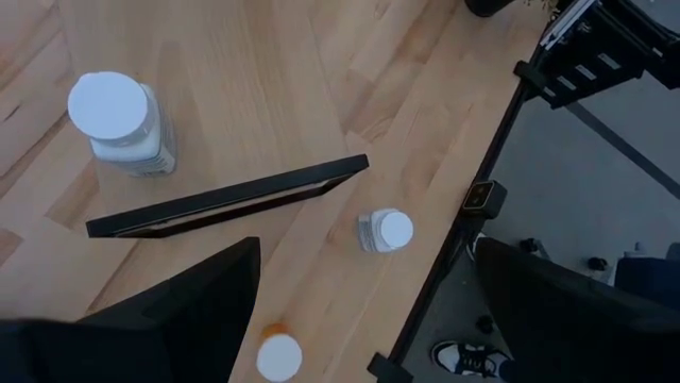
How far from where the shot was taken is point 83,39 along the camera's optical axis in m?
0.264

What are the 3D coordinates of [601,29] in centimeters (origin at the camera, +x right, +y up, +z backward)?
(46.3, 29.5, -60.7)

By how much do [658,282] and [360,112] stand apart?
1072mm

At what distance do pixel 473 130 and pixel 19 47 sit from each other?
58.1cm

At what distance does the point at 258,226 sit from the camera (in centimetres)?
42.3

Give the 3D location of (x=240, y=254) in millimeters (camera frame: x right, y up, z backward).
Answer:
(-26, -15, -88)

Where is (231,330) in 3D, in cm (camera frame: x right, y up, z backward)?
(-2.7, -3.3, -8.4)

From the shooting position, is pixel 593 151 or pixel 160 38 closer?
pixel 160 38

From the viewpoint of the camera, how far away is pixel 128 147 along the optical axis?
0.664 feet

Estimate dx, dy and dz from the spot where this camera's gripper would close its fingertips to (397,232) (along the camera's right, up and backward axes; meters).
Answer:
(0.051, -0.022, -0.272)

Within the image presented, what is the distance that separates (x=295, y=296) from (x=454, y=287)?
1.127 metres

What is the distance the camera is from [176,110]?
10.87 inches

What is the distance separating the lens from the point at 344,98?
1.559 ft

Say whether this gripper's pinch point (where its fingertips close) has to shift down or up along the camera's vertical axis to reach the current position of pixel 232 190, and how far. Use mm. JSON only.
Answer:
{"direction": "up", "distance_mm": 22}

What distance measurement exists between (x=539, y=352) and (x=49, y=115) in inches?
19.47

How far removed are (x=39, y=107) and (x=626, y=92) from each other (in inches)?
93.00

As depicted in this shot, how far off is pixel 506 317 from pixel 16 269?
46.7cm

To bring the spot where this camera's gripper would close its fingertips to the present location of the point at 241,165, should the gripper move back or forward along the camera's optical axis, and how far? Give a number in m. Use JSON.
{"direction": "forward", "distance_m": 0.174}

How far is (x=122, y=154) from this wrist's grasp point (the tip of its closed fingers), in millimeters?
177

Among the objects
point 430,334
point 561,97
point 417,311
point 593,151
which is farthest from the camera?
point 593,151

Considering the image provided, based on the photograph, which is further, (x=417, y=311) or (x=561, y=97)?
(x=561, y=97)

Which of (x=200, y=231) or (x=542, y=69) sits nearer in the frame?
(x=200, y=231)

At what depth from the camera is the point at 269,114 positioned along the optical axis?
11.63 inches

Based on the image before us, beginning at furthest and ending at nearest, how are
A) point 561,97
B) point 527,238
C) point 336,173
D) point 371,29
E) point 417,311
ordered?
1. point 527,238
2. point 561,97
3. point 371,29
4. point 417,311
5. point 336,173

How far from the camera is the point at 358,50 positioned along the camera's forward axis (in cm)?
49.0

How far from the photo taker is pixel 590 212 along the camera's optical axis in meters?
1.627

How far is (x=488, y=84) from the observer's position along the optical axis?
0.540 meters
